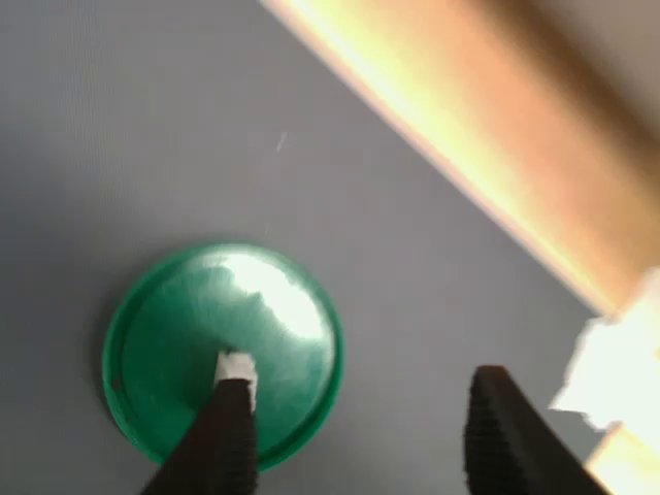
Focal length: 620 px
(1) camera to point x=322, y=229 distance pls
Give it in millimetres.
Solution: 249mm
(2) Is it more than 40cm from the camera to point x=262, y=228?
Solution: Nope
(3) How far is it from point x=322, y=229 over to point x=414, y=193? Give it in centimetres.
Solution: 4.1cm
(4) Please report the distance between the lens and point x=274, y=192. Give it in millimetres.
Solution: 243mm
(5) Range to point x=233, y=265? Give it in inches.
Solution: 9.5in
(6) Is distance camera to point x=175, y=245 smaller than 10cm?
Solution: Nope
